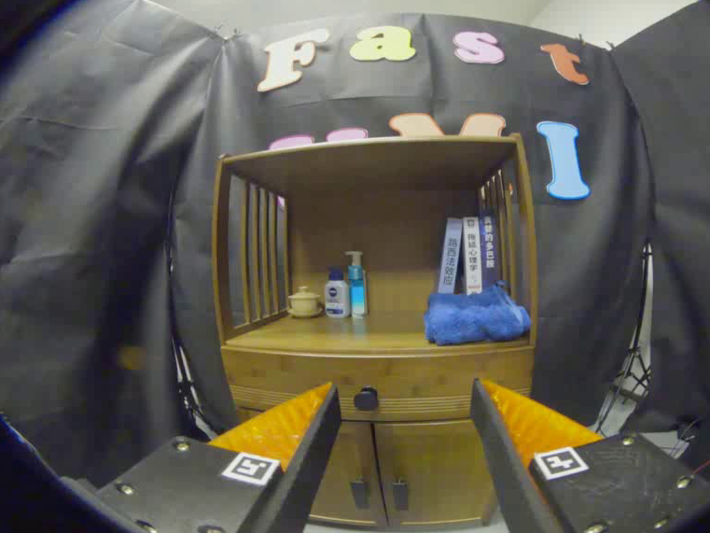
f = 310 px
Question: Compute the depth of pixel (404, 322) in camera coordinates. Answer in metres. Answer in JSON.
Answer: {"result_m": 0.661}

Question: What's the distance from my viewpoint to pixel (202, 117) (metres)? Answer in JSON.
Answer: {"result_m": 0.845}

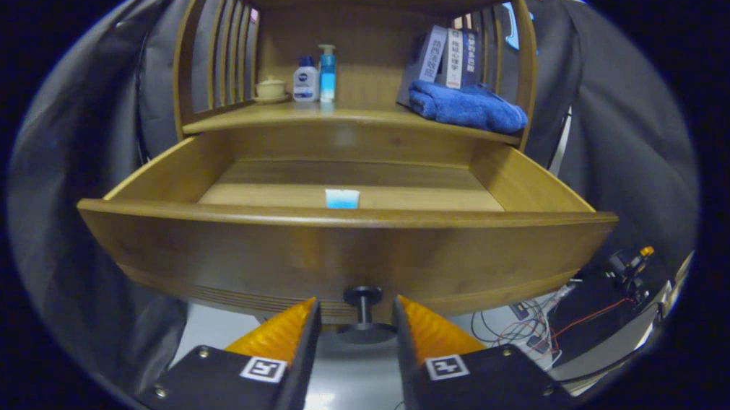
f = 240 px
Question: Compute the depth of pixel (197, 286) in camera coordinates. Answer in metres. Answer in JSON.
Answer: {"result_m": 0.149}

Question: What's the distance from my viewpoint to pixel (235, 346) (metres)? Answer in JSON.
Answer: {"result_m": 0.073}

